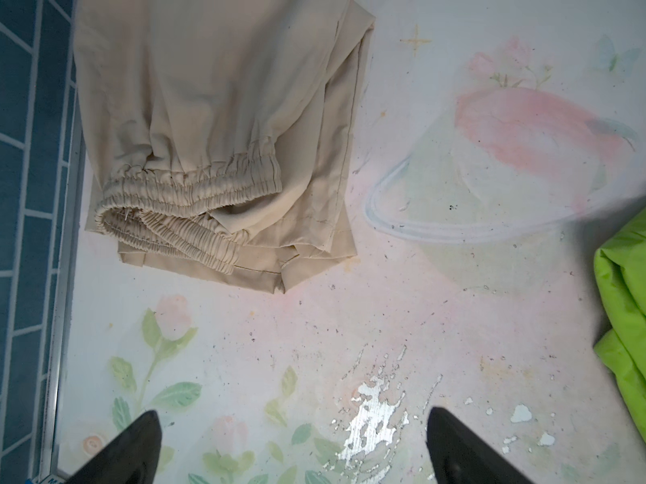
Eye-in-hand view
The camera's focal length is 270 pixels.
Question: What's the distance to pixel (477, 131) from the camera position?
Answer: 30.8 centimetres.

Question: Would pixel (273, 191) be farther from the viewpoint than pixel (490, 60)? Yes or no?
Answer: No.

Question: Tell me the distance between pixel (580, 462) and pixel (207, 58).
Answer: 53.3 centimetres.

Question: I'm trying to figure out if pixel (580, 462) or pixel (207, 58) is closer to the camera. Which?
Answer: Pixel (207, 58).

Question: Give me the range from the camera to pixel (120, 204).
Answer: 20.8 centimetres.

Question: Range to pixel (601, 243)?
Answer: 31.4 centimetres.

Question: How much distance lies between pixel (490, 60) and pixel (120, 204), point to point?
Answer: 37.8 centimetres.

